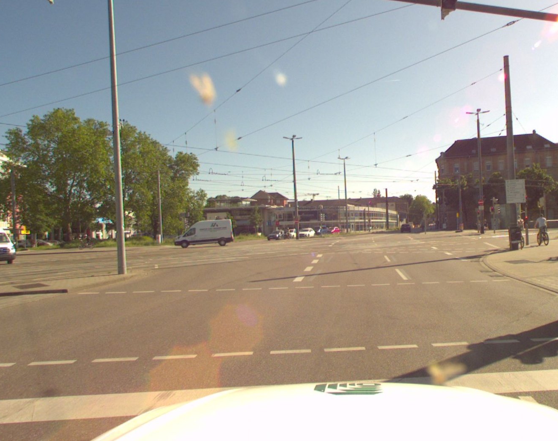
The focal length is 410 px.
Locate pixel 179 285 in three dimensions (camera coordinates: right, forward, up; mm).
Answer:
(-2740, 12417, -1857)

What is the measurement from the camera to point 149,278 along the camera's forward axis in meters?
14.4

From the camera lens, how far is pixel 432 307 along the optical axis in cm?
738

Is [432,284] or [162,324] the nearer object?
[162,324]

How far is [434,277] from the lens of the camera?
11.9m

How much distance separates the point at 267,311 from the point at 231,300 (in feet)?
5.64

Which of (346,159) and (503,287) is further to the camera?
(346,159)

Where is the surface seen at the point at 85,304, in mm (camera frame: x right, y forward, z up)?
(-4099, 9698, -1808)

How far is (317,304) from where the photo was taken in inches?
330

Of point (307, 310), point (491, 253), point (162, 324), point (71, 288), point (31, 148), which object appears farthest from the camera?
point (31, 148)

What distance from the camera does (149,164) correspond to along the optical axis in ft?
227

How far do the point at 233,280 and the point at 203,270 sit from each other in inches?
151

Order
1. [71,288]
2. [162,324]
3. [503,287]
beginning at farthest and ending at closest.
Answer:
[71,288] > [503,287] > [162,324]

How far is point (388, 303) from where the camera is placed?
7983mm

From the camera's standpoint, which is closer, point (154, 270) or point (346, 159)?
point (154, 270)

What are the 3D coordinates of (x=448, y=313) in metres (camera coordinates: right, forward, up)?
(3.01, 6.78, -1.61)

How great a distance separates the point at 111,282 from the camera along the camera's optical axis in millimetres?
13234

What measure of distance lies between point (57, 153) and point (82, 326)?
59081 millimetres

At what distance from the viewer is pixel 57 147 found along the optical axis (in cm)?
6088

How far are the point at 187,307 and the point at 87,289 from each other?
4.79 m

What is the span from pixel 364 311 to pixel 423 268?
25.8 feet

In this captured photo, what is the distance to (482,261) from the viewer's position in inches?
639

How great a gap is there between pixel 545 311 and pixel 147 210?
6707 cm
